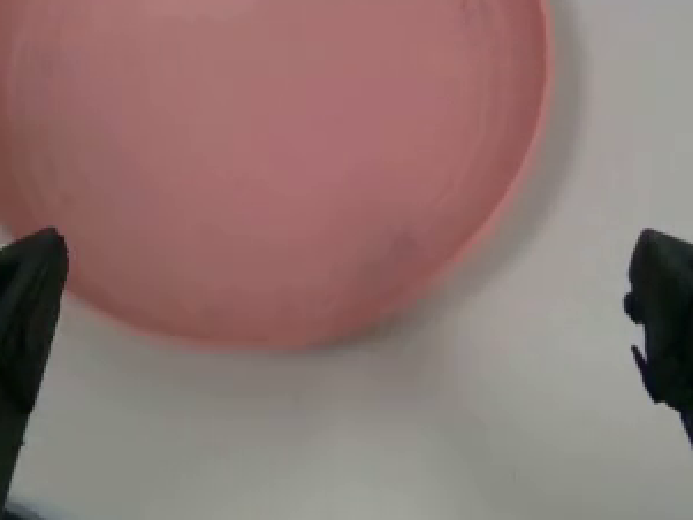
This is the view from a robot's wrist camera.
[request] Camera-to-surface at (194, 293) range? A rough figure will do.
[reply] 21 cm
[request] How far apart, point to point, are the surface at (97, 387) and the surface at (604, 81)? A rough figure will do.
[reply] 17 cm
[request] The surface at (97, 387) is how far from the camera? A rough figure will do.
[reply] 21 cm
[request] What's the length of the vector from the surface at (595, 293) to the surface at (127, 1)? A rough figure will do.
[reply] 17 cm
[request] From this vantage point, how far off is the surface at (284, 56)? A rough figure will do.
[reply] 23 cm
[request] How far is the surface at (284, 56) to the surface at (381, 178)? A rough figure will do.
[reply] 5 cm
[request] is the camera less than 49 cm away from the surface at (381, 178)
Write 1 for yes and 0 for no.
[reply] 1
